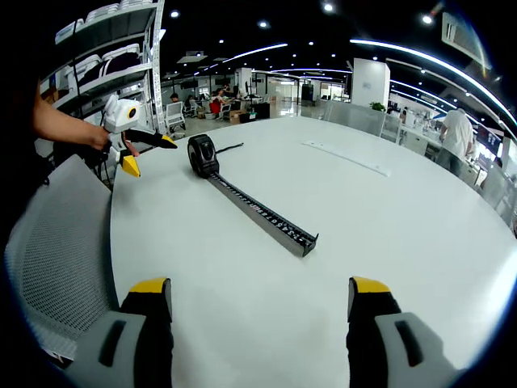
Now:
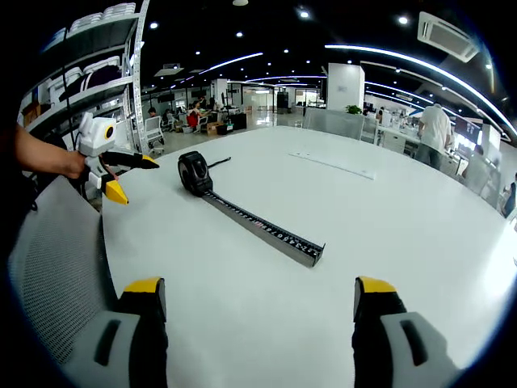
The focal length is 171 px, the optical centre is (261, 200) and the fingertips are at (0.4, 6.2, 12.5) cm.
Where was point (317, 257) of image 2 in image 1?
[309, 247]
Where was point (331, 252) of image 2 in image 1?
[327, 244]
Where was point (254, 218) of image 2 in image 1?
[252, 202]
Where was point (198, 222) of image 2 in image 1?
[199, 202]
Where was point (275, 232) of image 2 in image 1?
[270, 217]
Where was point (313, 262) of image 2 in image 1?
[304, 252]
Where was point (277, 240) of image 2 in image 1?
[271, 225]
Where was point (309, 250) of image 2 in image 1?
[301, 239]
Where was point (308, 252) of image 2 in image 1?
[300, 241]
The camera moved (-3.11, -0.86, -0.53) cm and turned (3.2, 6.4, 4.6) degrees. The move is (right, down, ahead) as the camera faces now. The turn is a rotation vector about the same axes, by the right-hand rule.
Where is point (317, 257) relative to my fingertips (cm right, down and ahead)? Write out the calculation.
Match in image 1: (309, 247)
Lens distortion: too large to triangulate
Depth ≈ 19.9 cm
Right of the camera ≈ 7.1 cm
Down from the camera ≈ 7.2 cm
From the fingertips = (right, down, depth) − fingertips = (7.1, 7.2, 19.9) − (0.4, 6.2, 12.5) = (6.7, 1.0, 7.4) cm
Between the fingers? no
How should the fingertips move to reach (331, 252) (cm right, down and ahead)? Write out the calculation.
Match in image 1: (327, 244)
Lens distortion: too large to triangulate
Depth ≈ 21.9 cm
Right of the camera ≈ 9.8 cm
Down from the camera ≈ 7.4 cm
From the fingertips = (right, down, depth) − fingertips = (9.8, 7.4, 21.9) − (0.4, 6.2, 12.5) = (9.4, 1.2, 9.4) cm
Between the fingers? no
